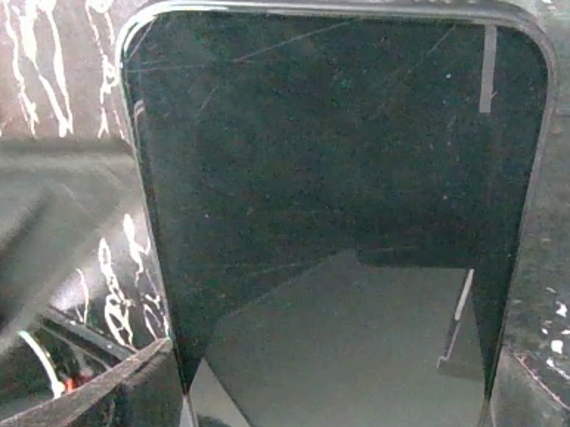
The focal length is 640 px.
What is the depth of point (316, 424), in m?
0.149
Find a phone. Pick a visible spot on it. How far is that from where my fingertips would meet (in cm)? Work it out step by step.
Where the fingertips would meet: pixel (337, 356), depth ≈ 14.9 cm
Phone: pixel (337, 114), depth ≈ 10.6 cm
Ahead = object depth - fingertip depth = 10.6 - 14.9 = -4.3 cm
Right of the fingertips ≈ 0.2 cm
Down from the fingertips ≈ -4.5 cm
Distance = √(ahead² + right² + down²) = √((-4.3)² + 0.2² + (-4.5)²) = 6.2 cm
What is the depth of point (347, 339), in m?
0.134
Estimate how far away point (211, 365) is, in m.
0.139
